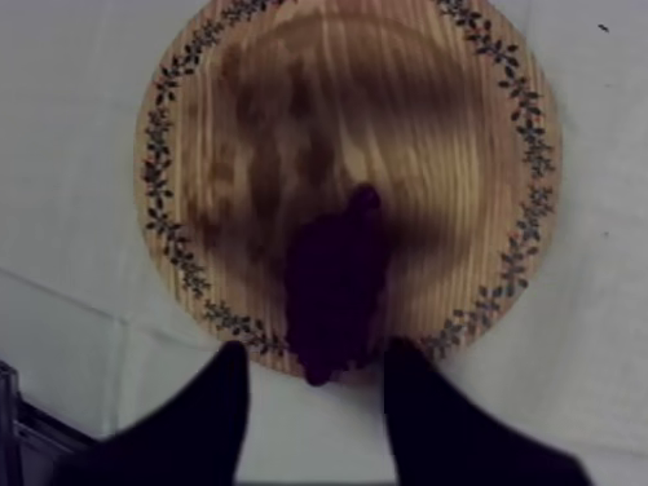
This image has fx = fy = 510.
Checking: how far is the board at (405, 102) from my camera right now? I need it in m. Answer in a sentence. Measured from the camera, the board at (405, 102) is 0.327 metres away.
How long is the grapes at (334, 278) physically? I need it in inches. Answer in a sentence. The true length of the grapes at (334, 278), not its pixel size, is 4.5 inches.
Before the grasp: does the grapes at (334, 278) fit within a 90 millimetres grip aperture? Yep
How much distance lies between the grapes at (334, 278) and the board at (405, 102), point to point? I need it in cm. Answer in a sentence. The Euclidean distance from the grapes at (334, 278) to the board at (405, 102) measures 12.8 centimetres.
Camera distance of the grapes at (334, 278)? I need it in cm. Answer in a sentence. Seen from the camera, the grapes at (334, 278) lies at a depth of 30.3 centimetres.
